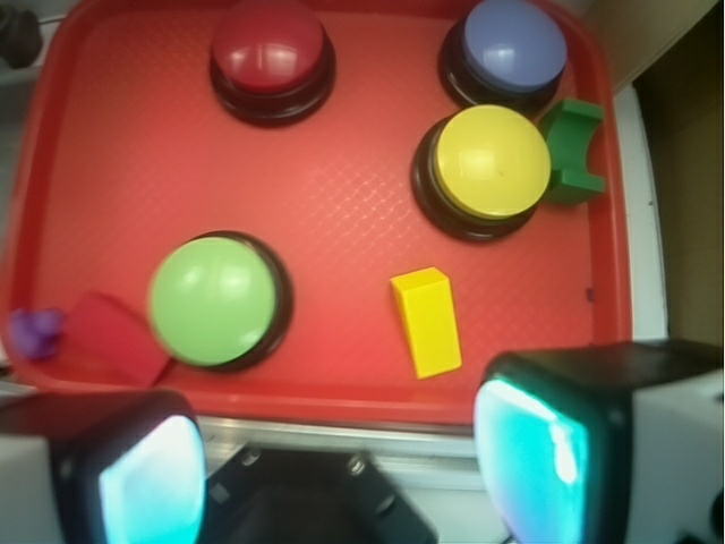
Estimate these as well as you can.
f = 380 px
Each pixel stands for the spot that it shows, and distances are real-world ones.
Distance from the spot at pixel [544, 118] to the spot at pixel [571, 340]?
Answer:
The Euclidean distance from the spot at pixel [571, 340] to the spot at pixel [544, 118] measures 14.8 cm.
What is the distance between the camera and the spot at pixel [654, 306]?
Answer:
From the viewpoint of this photo, the spot at pixel [654, 306] is 24.2 cm away.
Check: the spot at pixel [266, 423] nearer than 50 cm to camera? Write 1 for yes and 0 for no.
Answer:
1
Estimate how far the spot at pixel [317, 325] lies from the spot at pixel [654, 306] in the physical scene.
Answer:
Between the spot at pixel [654, 306] and the spot at pixel [317, 325], the distance is 23.0 cm.
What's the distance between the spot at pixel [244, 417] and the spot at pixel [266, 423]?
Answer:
From the spot at pixel [244, 417] to the spot at pixel [266, 423] it is 1.4 cm.
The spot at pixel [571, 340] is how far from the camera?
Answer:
Relative to the camera, the spot at pixel [571, 340] sits at a depth of 23.7 cm.
